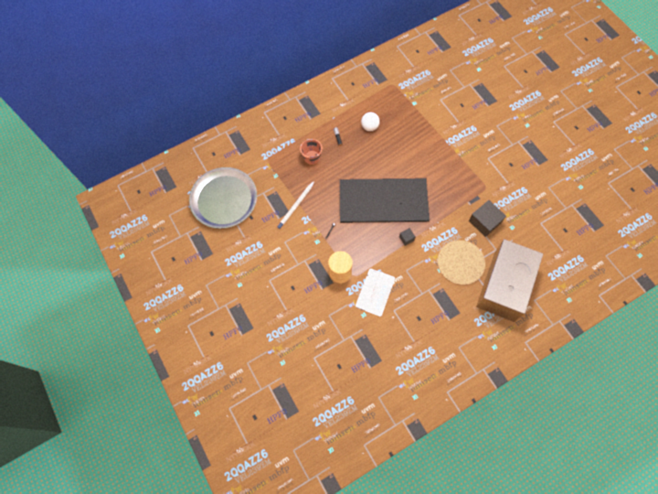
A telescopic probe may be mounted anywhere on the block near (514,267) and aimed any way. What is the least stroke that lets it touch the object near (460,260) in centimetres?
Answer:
0.8
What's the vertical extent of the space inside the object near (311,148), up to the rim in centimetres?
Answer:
3.7
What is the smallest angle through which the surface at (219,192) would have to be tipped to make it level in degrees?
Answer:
0
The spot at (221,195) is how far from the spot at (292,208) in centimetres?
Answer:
16.0
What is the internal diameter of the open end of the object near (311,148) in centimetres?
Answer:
4.4
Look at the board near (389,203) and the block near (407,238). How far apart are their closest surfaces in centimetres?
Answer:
2.2
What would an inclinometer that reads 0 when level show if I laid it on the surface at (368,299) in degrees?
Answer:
0
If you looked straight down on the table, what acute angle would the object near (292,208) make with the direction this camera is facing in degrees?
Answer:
37
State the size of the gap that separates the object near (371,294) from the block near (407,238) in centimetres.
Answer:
7.1
